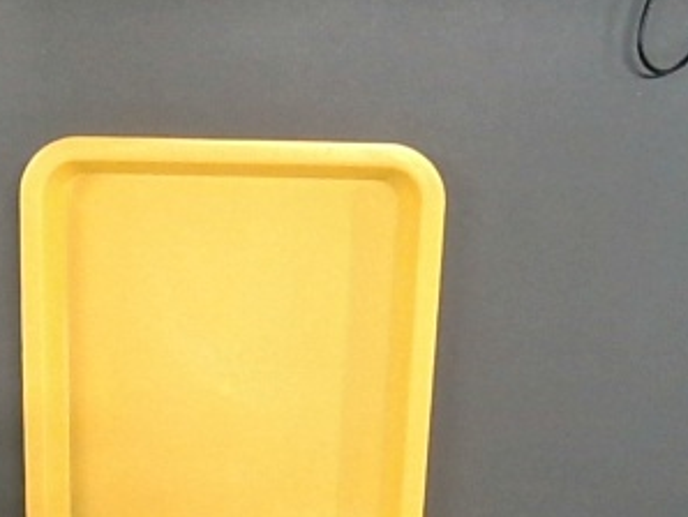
viewer distance to the surface at [116, 183]	57.2 cm
viewer distance to the surface at [370, 160]	57.3 cm
viewer distance to the surface at [190, 40]	57.0 cm
viewer distance to the surface at [72, 499]	59.4 cm
viewer distance to the surface at [151, 125]	57.3 cm
